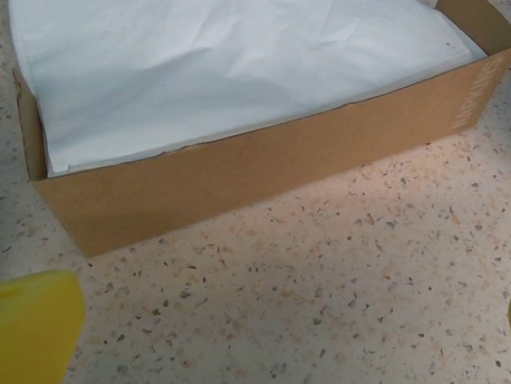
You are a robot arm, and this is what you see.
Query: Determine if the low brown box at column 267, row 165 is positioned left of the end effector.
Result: Yes.
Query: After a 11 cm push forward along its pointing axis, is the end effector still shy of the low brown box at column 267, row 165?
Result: No.
